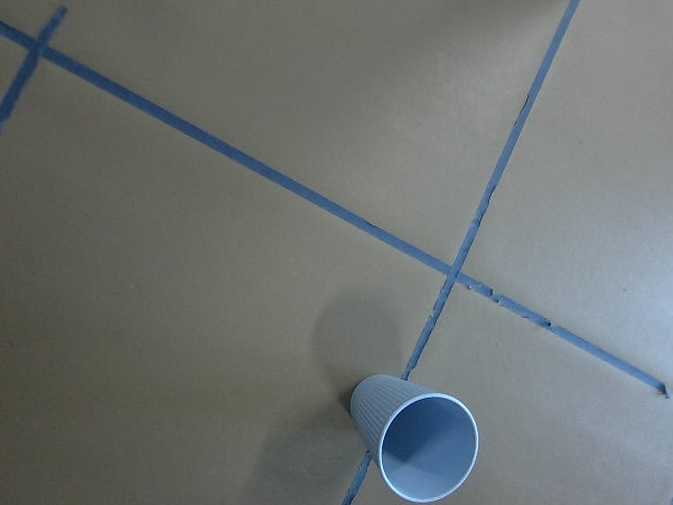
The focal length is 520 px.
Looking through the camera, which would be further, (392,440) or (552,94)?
(552,94)

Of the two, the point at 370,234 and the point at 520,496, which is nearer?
the point at 370,234

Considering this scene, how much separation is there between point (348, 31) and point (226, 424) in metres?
0.364

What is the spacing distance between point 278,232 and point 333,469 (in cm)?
22.6

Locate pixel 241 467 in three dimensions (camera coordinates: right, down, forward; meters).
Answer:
(-0.084, 0.189, 0.455)

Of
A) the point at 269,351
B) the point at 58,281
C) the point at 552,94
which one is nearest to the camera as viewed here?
the point at 58,281

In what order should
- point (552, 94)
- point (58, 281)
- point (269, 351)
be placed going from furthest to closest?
point (552, 94) > point (269, 351) > point (58, 281)

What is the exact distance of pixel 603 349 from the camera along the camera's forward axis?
0.568m

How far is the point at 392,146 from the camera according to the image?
19.14 inches

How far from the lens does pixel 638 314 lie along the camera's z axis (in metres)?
0.580

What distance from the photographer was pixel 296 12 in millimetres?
454

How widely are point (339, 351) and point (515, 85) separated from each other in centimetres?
31.5

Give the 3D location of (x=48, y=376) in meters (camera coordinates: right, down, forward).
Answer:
(-0.227, 0.098, 0.408)

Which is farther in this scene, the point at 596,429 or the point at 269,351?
the point at 596,429

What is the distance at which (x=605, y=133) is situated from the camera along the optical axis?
1.828 ft

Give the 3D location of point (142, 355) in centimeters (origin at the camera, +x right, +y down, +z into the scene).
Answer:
(-16.0, 8.5, 42.8)

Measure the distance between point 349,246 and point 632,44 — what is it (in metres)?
0.387

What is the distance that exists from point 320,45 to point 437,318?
276 millimetres

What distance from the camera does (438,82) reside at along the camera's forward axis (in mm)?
497

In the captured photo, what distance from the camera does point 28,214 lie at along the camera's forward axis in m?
0.400

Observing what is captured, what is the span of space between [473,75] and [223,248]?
0.955ft

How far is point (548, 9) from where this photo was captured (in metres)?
0.530

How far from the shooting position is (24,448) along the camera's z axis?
0.404m
